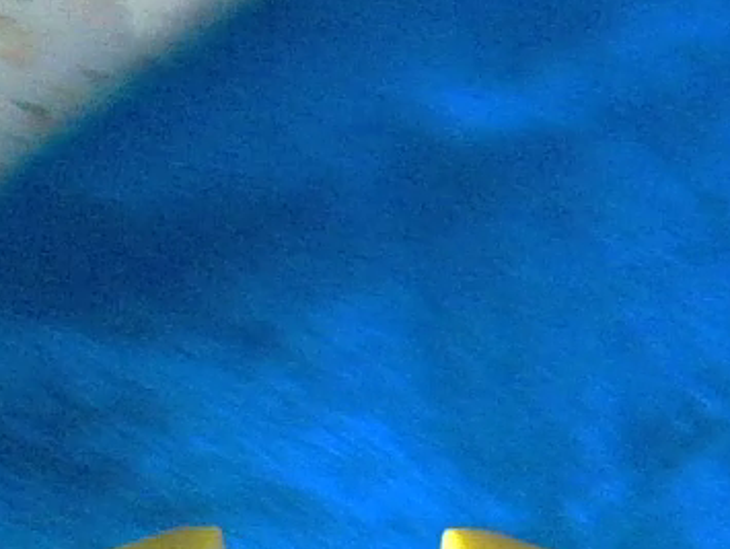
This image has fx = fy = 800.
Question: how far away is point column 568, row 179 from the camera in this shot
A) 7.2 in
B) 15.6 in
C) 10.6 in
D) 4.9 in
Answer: D)

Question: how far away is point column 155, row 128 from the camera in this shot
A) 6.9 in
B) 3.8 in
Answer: B)

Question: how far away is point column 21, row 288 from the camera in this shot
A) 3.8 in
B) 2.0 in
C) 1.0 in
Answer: A)

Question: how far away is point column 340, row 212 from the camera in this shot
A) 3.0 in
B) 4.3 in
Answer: B)

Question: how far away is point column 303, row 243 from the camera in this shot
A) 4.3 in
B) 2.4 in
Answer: A)

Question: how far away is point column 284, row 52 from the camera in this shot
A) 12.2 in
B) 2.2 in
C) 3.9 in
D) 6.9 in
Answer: C)

